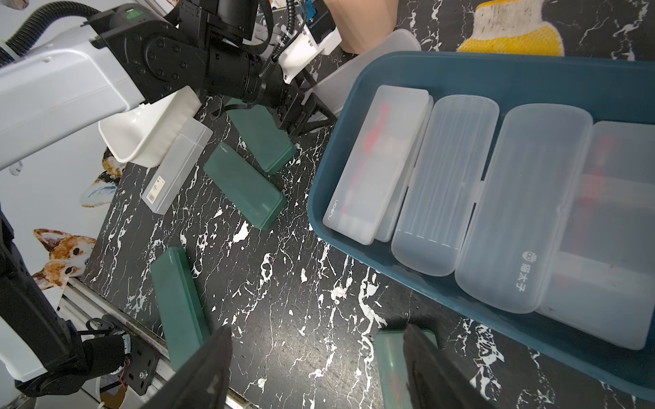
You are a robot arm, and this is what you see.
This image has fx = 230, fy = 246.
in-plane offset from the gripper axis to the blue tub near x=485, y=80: 199 millimeters to the right, 92 millimeters up
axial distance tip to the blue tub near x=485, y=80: 248 millimeters
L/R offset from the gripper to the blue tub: 199 millimeters to the right
